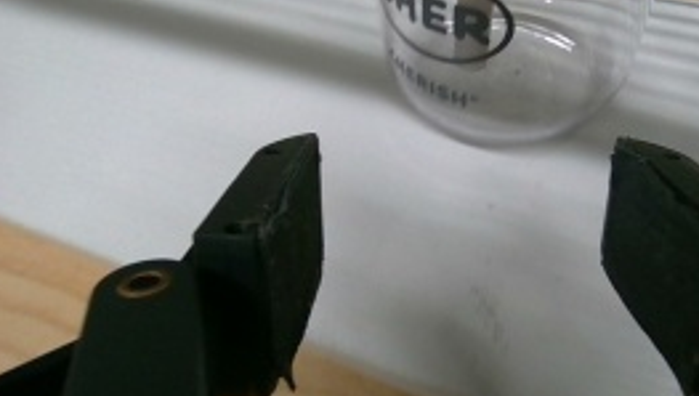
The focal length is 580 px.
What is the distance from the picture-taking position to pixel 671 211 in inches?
3.10

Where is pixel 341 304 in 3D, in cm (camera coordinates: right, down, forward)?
(-0.1, 2.6, 14.4)

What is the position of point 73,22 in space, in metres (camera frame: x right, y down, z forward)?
(-0.103, -0.066, 0.226)

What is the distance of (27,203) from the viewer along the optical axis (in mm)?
179

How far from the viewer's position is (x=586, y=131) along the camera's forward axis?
0.525ft

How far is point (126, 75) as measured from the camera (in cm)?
20.3

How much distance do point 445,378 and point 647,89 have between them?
107mm

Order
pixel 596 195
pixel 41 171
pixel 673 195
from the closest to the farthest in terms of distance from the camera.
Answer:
pixel 673 195, pixel 596 195, pixel 41 171

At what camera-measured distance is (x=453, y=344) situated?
0.134m

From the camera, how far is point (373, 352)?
0.136m

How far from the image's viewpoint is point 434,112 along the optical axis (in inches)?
6.15

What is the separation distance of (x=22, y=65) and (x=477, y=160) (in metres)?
0.165

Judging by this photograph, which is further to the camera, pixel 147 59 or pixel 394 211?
pixel 147 59

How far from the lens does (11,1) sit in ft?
0.785

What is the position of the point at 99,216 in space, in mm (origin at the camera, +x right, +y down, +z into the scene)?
(-69, 5, 172)

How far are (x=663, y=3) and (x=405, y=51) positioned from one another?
0.359 feet

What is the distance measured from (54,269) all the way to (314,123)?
0.290ft

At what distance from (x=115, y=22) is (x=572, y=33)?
0.170m

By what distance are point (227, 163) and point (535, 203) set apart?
0.089 meters

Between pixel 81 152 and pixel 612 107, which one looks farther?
pixel 81 152

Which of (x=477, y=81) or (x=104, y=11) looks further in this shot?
(x=104, y=11)

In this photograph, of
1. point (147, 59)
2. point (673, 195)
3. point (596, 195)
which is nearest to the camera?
point (673, 195)

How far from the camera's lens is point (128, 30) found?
8.57 inches
